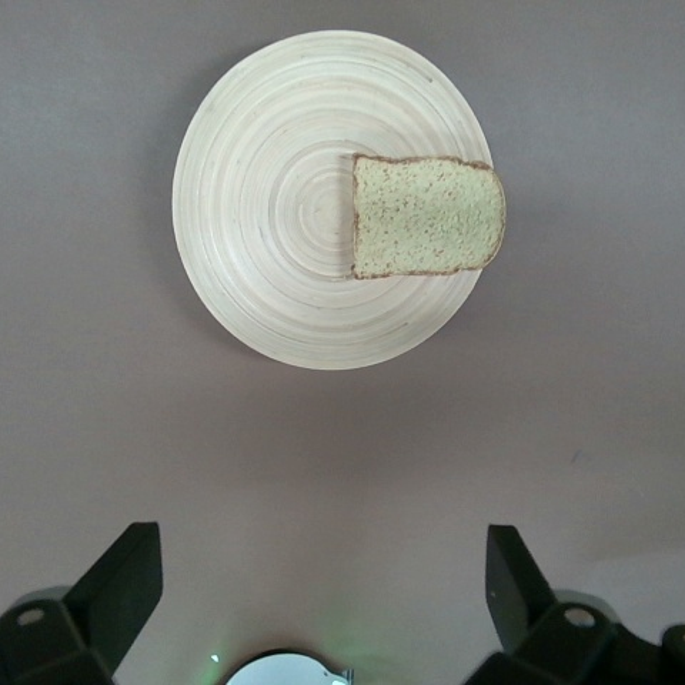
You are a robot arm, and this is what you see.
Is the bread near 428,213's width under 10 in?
yes
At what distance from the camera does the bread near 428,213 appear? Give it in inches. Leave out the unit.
20.5
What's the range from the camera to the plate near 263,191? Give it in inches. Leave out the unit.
20.0
